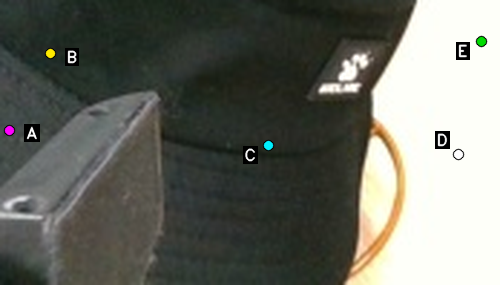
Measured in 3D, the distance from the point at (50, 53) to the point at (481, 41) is 32.6 cm.
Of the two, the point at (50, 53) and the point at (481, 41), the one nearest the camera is the point at (50, 53).
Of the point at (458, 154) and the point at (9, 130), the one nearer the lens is the point at (9, 130).
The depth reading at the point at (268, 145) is 24.4 cm.
